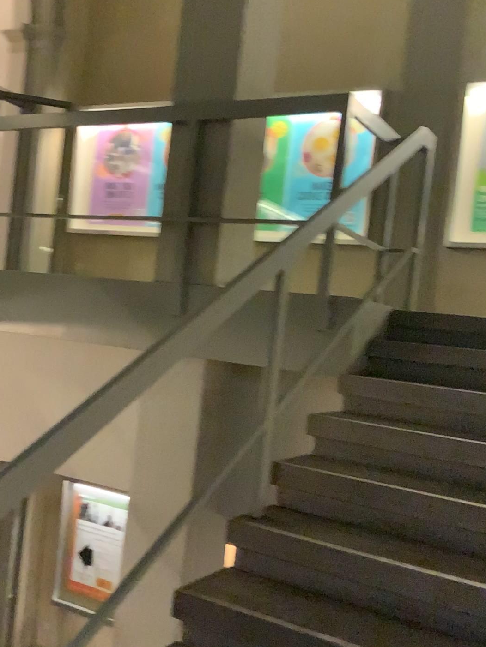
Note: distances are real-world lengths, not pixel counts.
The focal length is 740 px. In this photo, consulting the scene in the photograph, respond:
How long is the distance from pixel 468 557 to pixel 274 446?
154 cm

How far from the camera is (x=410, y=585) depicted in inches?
84.2

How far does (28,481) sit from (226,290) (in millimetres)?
971

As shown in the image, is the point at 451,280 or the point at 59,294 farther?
the point at 59,294

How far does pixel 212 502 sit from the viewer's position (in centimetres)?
371

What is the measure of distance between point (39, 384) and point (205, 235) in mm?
1530

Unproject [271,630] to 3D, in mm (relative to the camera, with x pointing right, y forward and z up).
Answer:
(77, 2009, -841)

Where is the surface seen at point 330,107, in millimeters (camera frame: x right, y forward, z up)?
(408, 3500, 1011)

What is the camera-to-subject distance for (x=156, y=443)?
3747 mm

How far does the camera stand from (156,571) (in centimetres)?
356

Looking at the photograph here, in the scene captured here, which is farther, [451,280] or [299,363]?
[451,280]

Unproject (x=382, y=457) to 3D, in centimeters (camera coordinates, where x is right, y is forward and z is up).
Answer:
(52, 274, -50)

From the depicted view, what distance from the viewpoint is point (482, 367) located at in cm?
316

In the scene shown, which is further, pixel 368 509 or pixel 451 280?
pixel 451 280

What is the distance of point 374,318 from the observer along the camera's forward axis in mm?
3565

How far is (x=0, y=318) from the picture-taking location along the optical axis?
4.19m

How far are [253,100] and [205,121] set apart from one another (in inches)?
10.1

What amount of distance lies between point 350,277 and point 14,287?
202 centimetres

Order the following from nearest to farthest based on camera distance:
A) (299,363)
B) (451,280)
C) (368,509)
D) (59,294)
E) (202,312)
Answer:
(202,312)
(368,509)
(299,363)
(451,280)
(59,294)

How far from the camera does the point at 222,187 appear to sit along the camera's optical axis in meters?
3.71

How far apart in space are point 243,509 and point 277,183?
168 centimetres

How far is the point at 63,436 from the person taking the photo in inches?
62.8

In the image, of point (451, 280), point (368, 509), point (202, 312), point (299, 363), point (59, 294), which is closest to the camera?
point (202, 312)
